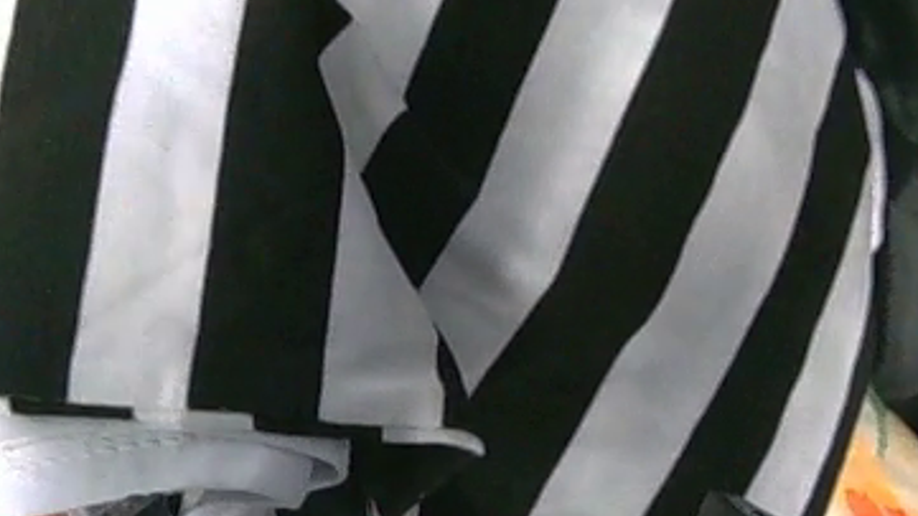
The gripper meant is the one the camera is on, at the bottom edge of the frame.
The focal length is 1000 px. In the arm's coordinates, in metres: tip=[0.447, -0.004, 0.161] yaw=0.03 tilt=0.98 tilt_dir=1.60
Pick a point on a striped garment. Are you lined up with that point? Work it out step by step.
Striped garment: at (418, 128)
Where the gripper would land if it went straight down: (432, 510)
Error right in the image ≈ -0.002 m
Error up in the image ≈ 0.068 m
Image right, in the arm's axes = (cos(yaw), sin(yaw)) = (cos(0.03), sin(0.03)) = (1.000, 0.030)
Image up, in the arm's axes = (-sin(yaw), cos(yaw)) = (-0.030, 1.000)
Move = error right * image right + error up * image up = -0.002 * (1.000, 0.030) + 0.068 * (-0.030, 1.000) = (-0.004, 0.068) m
New position = tip + move = (0.447, -0.004) + (-0.004, 0.068) = (0.443, 0.064) m
Length of the move = sqrt((-0.004)^2 + 0.068^2) = 0.068 m
Lined up (within 0.02 m)? 0.068 >= 0.02, so no
